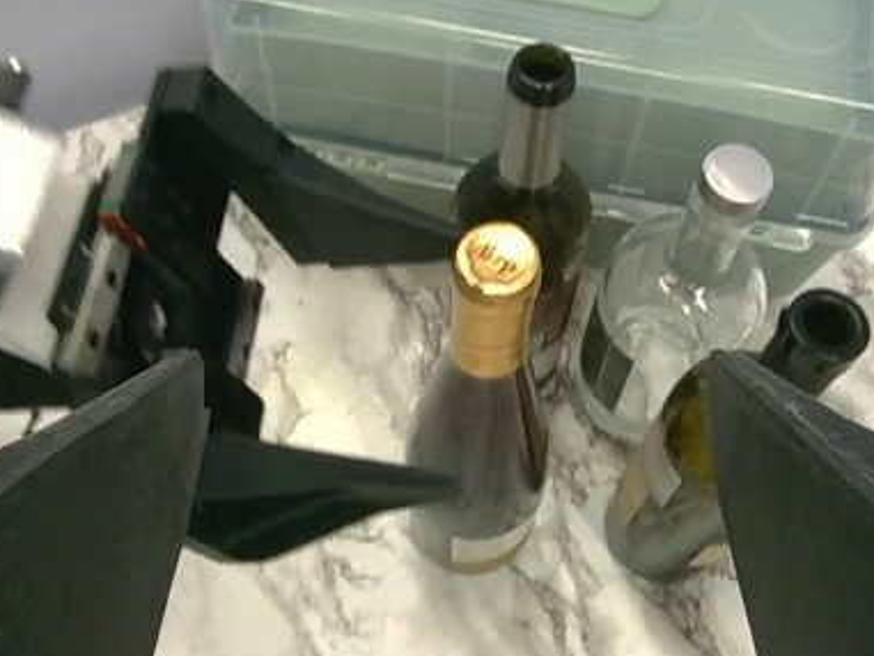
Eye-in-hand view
Input: Suppose the camera faces due south. Is the wine bottle located at (482, 432) on the west or east side of the silver cap located at (737, 180)?
Output: East
Input: Viewed from the camera, which direction does the silver cap located at (737, 180) move if it trades places with the wine bottle located at (482, 432): left or right?
Output: Left
